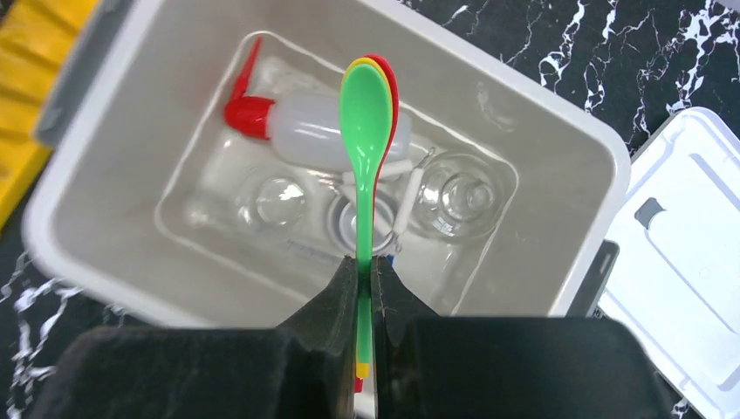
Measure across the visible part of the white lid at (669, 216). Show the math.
True size ≈ 27.0 cm
Edge pixels: (669, 120), (669, 381)
Size in the image = 381 − 120 = 261 px
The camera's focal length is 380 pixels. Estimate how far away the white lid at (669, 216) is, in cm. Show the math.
Distance from the camera = focal length × true size / size in the image = 380 × 27.0 / 261 = 39.3 cm
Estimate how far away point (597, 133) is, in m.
0.220
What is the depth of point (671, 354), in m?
0.391
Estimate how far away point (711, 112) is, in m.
0.372
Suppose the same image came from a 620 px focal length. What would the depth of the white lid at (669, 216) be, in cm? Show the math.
Distance from the camera = focal length × true size / size in the image = 620 × 27.0 / 261 = 64.1 cm
